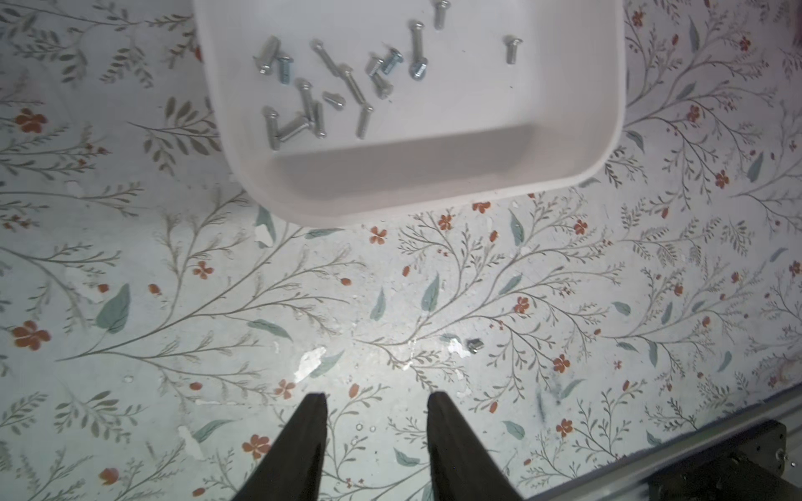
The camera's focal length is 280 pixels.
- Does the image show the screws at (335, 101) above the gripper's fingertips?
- Yes
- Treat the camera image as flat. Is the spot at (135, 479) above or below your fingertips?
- Below
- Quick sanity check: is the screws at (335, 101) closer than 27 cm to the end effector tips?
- Yes
